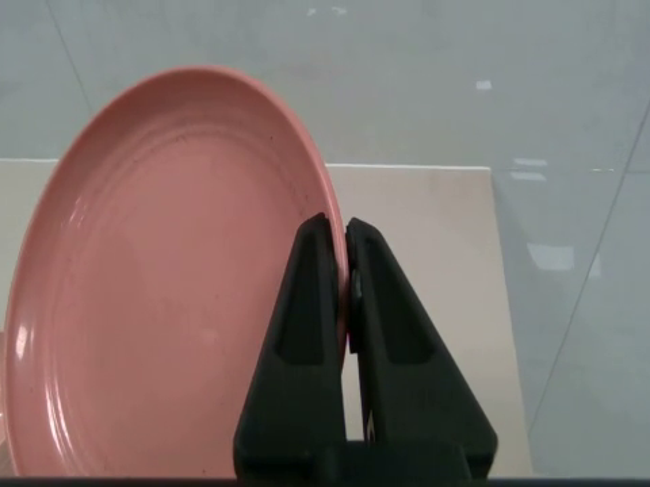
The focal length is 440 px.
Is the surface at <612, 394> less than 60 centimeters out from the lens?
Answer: No
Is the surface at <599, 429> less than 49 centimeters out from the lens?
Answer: No
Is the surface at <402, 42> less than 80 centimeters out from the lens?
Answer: Yes
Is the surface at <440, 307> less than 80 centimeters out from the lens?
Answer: Yes
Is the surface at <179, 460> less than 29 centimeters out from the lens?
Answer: Yes
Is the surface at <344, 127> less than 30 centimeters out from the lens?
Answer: No
